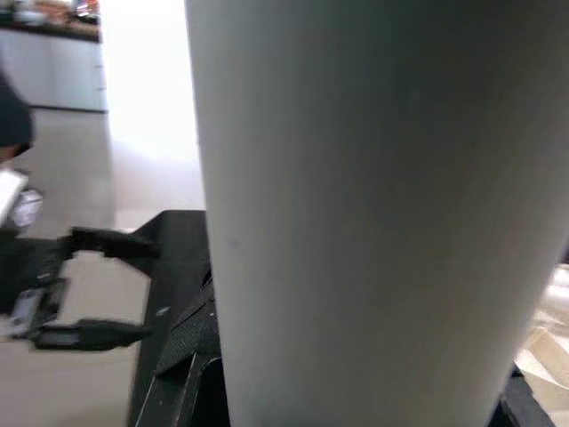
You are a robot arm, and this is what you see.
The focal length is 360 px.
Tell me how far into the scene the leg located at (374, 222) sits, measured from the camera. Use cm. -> Roughly 4.7 cm from the viewpoint.
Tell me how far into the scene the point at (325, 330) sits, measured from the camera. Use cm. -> Roughly 5.5 cm from the viewpoint.
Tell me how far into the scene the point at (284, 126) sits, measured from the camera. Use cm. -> Roughly 4.7 cm from the viewpoint.
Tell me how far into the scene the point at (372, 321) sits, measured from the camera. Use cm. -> Roughly 5.2 cm from the viewpoint.
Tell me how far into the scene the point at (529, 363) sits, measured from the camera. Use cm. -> Roughly 40.3 cm from the viewpoint.
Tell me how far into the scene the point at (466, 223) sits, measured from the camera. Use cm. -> Roughly 4.7 cm from the viewpoint.
